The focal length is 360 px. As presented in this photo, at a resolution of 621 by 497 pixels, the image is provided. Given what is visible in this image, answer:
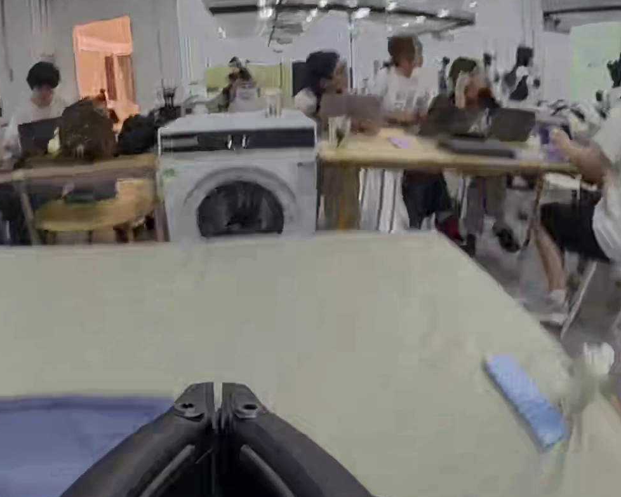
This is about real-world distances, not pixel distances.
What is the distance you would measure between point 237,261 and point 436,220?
1554mm

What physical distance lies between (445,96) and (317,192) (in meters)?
1.103

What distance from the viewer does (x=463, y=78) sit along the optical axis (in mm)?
1913

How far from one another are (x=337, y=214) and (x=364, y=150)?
0.271 meters

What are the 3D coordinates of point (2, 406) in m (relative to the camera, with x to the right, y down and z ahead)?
(-0.444, 0.255, 0.370)

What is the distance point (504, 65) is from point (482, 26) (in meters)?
0.745

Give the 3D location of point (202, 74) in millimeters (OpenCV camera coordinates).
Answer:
(-1994, -3473, 6369)

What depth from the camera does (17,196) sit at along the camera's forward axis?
54.12 inches

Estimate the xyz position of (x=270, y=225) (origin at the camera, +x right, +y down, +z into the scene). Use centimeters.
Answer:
(-15.9, -9.0, 143.2)

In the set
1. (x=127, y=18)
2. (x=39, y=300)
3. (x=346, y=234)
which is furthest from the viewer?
(x=127, y=18)

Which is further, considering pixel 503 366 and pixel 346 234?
pixel 346 234

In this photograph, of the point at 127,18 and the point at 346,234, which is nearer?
the point at 346,234

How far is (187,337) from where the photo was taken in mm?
612

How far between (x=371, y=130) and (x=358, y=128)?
0.252 ft

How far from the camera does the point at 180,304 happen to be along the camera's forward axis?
700 mm

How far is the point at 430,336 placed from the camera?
65.6 centimetres

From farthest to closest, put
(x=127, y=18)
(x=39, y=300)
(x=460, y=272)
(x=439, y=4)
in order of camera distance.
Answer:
(x=439, y=4) > (x=127, y=18) > (x=460, y=272) > (x=39, y=300)

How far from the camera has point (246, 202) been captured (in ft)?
4.498

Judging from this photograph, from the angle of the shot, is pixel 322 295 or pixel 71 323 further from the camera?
pixel 322 295

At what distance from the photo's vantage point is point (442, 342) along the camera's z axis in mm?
642

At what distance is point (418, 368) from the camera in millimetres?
580

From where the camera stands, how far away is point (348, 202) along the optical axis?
1442 millimetres

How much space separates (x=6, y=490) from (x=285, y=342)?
496 mm
